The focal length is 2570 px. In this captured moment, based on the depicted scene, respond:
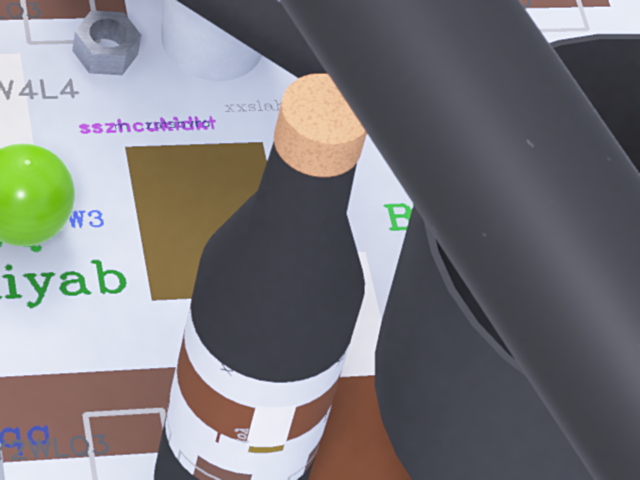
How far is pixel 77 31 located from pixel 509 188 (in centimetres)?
60.7

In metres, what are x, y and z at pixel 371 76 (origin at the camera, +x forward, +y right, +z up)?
(0.568, 0.011, 0.036)

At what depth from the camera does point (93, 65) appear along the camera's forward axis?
3.721ft

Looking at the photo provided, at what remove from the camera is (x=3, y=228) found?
1.049 metres

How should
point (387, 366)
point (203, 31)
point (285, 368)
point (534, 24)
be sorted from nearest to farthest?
point (534, 24) < point (285, 368) < point (387, 366) < point (203, 31)

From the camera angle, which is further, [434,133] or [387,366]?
[387,366]

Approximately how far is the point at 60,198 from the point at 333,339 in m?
0.191

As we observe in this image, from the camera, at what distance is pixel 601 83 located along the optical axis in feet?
3.497

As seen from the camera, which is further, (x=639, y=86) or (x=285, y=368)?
(x=639, y=86)

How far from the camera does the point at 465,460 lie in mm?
993

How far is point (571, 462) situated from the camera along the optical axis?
3.129 ft

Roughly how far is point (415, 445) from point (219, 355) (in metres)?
0.139

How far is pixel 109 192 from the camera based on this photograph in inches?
43.31

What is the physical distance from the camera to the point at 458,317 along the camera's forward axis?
0.951 metres

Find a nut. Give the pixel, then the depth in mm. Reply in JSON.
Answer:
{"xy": [108, 30], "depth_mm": 1148}

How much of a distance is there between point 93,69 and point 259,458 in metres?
0.254

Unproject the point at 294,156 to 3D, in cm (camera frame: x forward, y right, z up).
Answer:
(84.1, -0.8, 2.7)

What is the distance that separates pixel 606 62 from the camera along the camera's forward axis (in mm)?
1056
